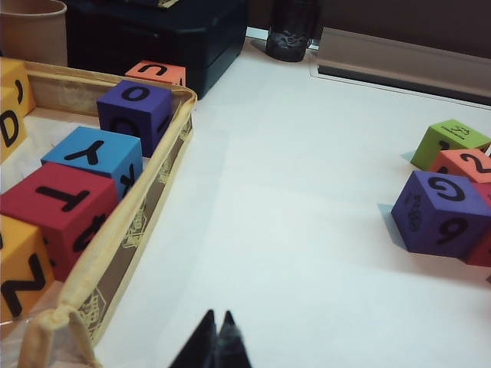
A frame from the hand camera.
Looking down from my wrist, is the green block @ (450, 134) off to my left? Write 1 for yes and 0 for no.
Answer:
0
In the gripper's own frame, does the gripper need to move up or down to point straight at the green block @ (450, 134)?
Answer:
The gripper should go down.
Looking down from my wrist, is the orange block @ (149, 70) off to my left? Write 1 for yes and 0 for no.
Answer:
1
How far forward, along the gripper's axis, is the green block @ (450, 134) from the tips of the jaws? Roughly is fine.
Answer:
Looks like 292 millimeters.
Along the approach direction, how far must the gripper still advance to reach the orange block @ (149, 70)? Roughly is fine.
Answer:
327 millimeters in the pointing direction.
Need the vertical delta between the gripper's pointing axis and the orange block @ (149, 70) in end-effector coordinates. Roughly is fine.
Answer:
Jog 4 millimeters up.
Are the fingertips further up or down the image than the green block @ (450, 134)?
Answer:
The fingertips are further down in the image.
